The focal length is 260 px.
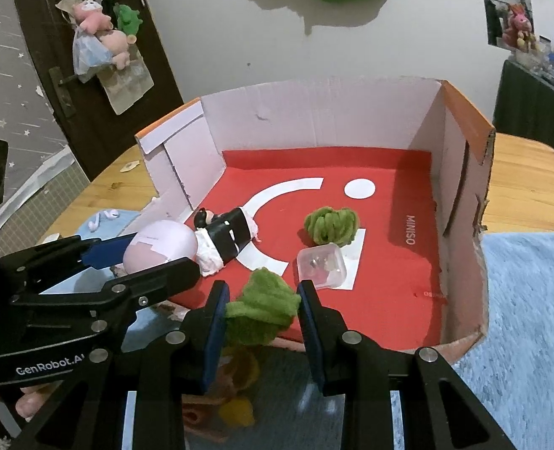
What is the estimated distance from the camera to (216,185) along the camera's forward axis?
0.324 metres

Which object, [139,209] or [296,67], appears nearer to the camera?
[139,209]

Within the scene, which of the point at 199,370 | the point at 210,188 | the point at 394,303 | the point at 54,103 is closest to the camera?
the point at 199,370

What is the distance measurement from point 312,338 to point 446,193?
0.193 m

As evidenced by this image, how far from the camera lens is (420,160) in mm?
237

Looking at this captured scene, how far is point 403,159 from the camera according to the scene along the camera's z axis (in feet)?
0.807

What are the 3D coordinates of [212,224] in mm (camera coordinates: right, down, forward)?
(-52, -1, 207)

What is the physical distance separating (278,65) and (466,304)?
1.341 metres

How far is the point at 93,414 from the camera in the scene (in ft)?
0.125

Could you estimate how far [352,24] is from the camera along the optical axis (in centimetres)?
86.2

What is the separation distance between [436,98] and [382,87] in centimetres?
5.5

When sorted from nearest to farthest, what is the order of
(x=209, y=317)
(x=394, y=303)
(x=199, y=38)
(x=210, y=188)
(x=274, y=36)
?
(x=209, y=317)
(x=394, y=303)
(x=210, y=188)
(x=274, y=36)
(x=199, y=38)

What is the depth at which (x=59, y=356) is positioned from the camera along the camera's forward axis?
0.060 metres

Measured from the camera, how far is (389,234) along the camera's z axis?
7.96 inches

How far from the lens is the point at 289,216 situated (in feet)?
0.823

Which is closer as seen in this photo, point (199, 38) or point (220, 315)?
point (220, 315)

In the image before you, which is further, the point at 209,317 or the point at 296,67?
the point at 296,67

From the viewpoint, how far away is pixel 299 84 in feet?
0.787

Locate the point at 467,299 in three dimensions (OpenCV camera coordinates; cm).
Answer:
(10.8, 4.2, 11.3)

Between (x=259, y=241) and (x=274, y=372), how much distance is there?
0.381 feet

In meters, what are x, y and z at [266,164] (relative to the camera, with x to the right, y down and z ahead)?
(-0.013, -0.075, 0.318)

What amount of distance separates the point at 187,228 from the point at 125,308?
6.7 centimetres

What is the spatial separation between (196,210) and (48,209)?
95.1cm
